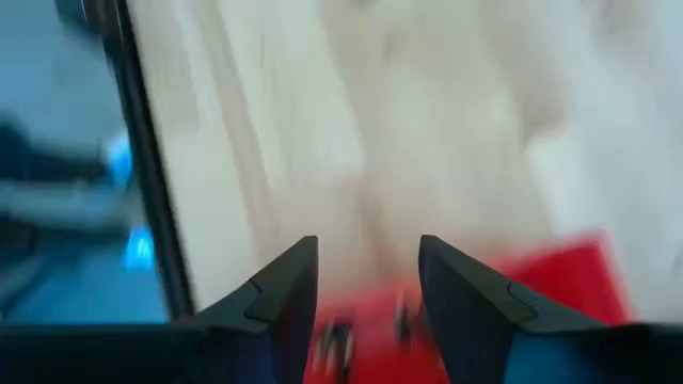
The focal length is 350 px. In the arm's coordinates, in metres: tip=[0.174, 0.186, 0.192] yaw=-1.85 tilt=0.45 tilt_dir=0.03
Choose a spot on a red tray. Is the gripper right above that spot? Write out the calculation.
Red tray: pixel (555, 288)
Where the gripper would land: (385, 227)
Error right in the picture ~ 0.110 m
Error up in the picture ~ -0.036 m
Picture right, in the arm's axes = (cos(yaw), sin(yaw)) = (cos(-1.85), sin(-1.85)) = (-0.276, -0.961)
Picture up, in the arm's axes = (-sin(yaw), cos(yaw)) = (0.961, -0.276)
Move = error right * picture right + error up * picture up = 0.110 * (-0.276, -0.961) + (-0.036) * (0.961, -0.276) = (-0.065, -0.096) m
New position = tip + move = (0.174, 0.186) + (-0.065, -0.096) = (0.109, 0.090) m
Length of the move = sqrt((-0.065)**2 + (-0.096)**2) = 0.116 m
Lined up (within 0.02 m)? 0.116 >= 0.02, so no
